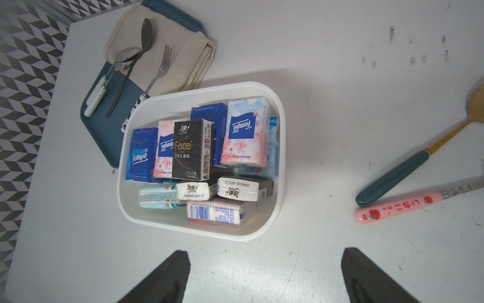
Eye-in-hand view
How far do the fingertips need to slide left or right to match up with the pink-handled utensil at (398, 207)? [cm] Format: JSON Use signs: + is left.
=> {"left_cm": -15.2}
how far forward must the claw go to be level with the teal handle at (392, 181)
[cm] Format: JSON
=> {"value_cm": 9.5}
what sideways move puts the gripper in line with the teal handle at (392, 181)? [cm] Format: JSON Positive means left.
=> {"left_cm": -15.0}
how much further forward from the jaw tips to the pink-handled utensil at (398, 207)
[cm] Format: JSON
=> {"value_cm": 7.8}
